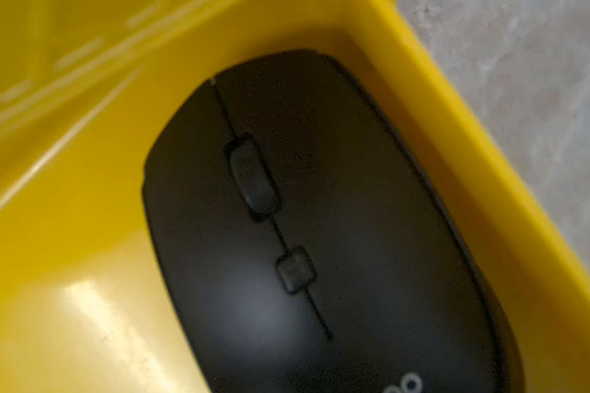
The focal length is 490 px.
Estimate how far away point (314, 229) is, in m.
0.097
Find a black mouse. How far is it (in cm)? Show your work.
Position in the image: (341, 316)
Endpoints: (200, 367), (453, 226)
Size in the image = √((453 − 200)² + (367 − 226)²) = 290 px
Real size ≈ 5.8 cm
Distance from the camera = focal length × real size / size in the image = 490 × 5.8 / 290 = 9.8 cm
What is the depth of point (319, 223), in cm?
9.7
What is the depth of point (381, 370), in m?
0.093
